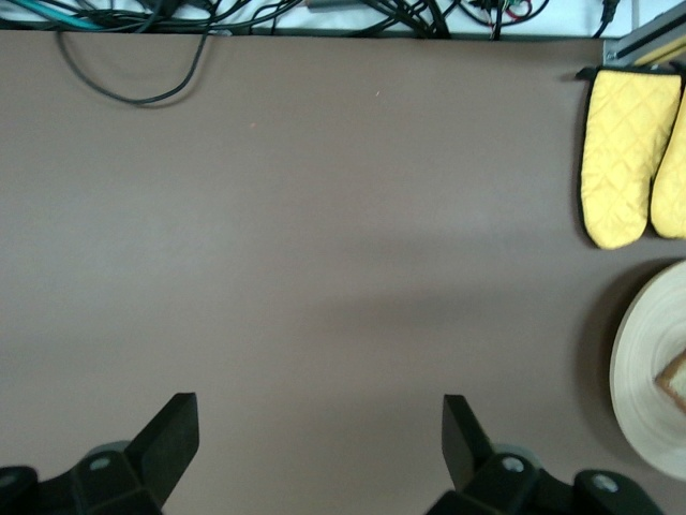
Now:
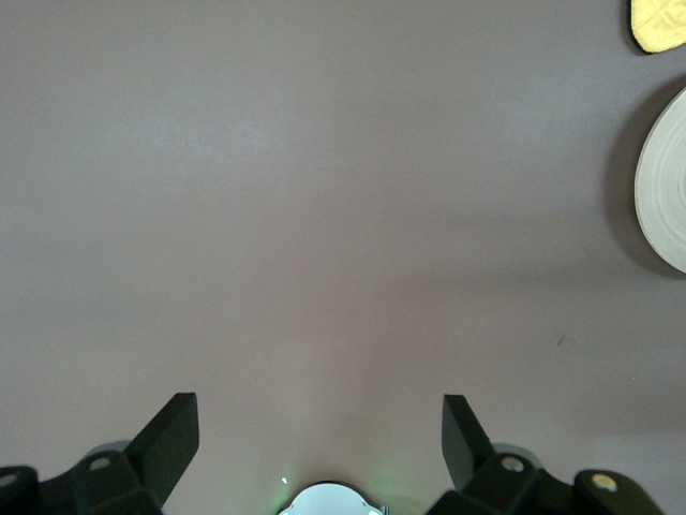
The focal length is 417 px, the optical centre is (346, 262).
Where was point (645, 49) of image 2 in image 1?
[601, 246]
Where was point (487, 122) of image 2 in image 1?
[453, 318]
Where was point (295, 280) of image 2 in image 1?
out of view
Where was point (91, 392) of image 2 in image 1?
out of view
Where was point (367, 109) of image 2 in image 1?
[319, 309]
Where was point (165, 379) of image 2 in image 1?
out of view
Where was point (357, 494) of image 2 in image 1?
out of view
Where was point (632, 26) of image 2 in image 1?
[586, 224]
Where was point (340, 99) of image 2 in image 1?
[288, 297]
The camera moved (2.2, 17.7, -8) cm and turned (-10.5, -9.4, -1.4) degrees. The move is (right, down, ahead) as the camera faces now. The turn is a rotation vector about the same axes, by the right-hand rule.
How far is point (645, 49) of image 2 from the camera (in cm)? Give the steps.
In image 1: (601, 246)
Lens distortion: small
Corrected for the turn = (601, 246) rotated by (10.5, 9.4, 1.4) degrees = (716, 169)
Parallax in y = 169 − 49 = 120 px
Pixels from centre = 169 − 262 = -93 px
Depth = (focal length × move down − pixels from centre × move ahead) / parallax = (417 × 17.7 − (-93) × (-8)) / 120 = (7380.9 − 744) / 120 = 6636.9 / 120 = 55.3 cm
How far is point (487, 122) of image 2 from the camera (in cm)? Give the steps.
In image 1: (453, 318)
Lens distortion: small
Corrected for the turn = (453, 318) rotated by (10.5, 9.4, 1.4) degrees = (528, 246)
Parallax in y = 246 − 122 = 124 px
Pixels from centre = 246 − 262 = -16 px
Depth = (focal length × move down − pixels from centre × move ahead) / parallax = (417 × 17.7 − (-16) × (-8)) / 124 = (7380.9 − 128) / 124 = 7252.9 / 124 = 58.5 cm
